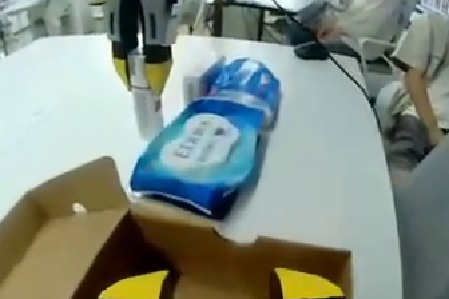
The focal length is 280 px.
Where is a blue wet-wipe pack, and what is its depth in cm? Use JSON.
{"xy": [195, 164], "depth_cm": 29.7}
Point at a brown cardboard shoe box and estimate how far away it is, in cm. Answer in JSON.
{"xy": [30, 284], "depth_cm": 16.3}
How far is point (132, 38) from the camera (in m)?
0.292
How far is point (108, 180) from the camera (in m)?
0.195
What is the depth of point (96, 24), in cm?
363.6
